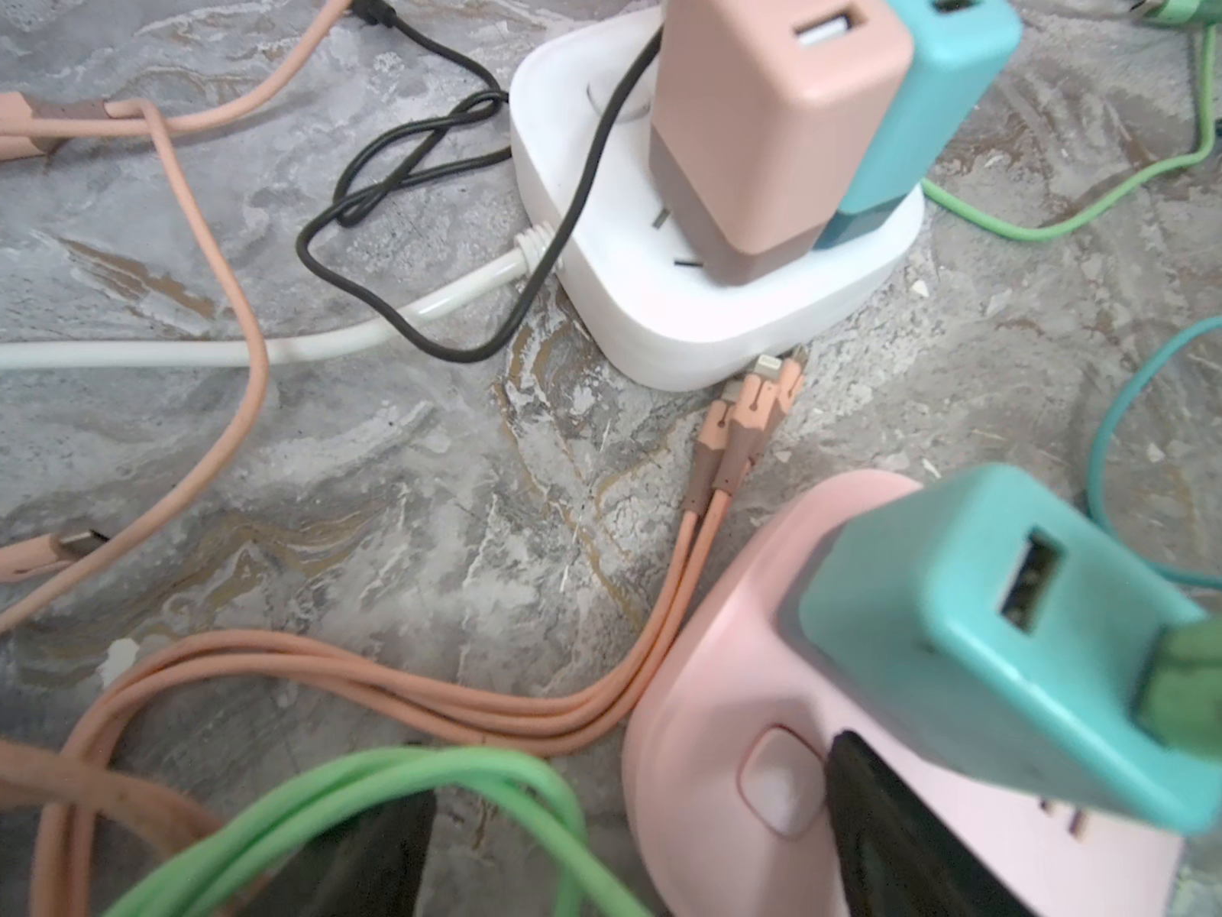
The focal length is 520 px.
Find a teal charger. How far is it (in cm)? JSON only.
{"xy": [985, 619], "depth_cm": 6.0}
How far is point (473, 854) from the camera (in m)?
0.113
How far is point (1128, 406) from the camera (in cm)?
16.5
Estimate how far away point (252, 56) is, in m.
0.167
